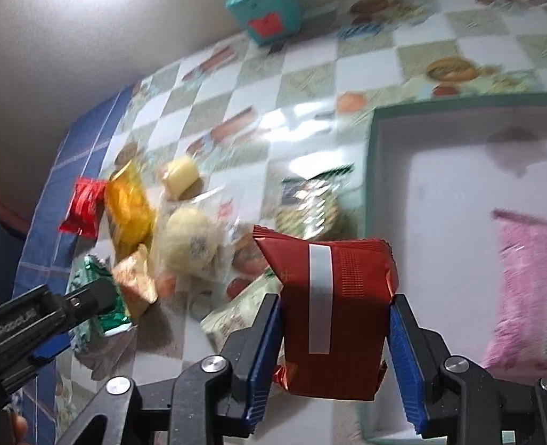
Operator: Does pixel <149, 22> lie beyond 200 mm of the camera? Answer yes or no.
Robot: yes
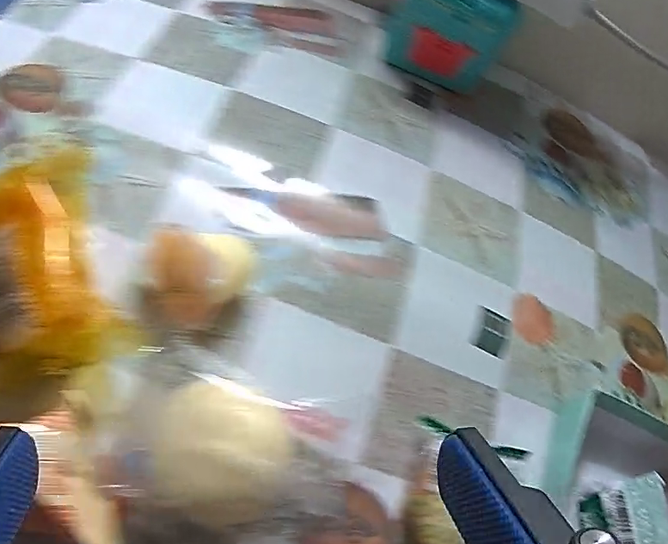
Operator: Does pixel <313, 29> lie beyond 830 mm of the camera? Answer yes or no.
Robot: no
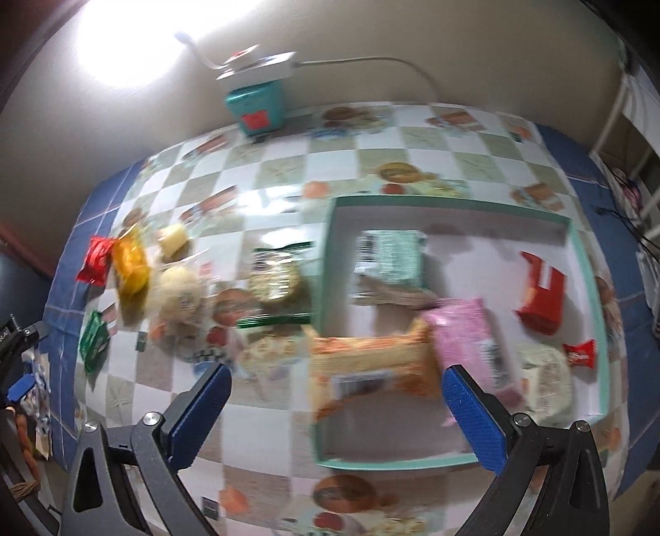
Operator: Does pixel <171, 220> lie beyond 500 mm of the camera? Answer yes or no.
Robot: no
